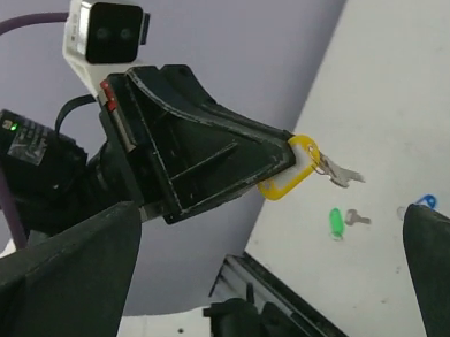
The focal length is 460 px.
Ignoring sideways offset, the tag at 289,174 is ahead of the fingertips along the tool axis by 75 millimetres.
To line the gripper up with the tag at 289,174, it needs to move 8 millimetres to the right.
